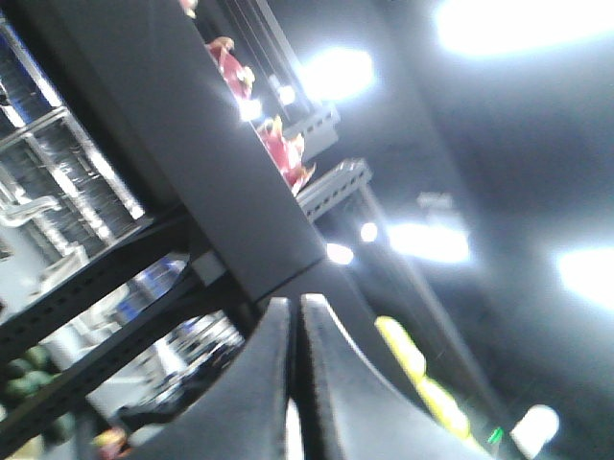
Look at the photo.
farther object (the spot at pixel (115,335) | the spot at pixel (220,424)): spot at pixel (115,335)
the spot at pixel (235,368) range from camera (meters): 0.084
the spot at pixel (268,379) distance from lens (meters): 0.080
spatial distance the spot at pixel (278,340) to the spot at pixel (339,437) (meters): 0.033
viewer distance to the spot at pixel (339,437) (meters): 0.064
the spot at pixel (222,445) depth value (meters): 0.062
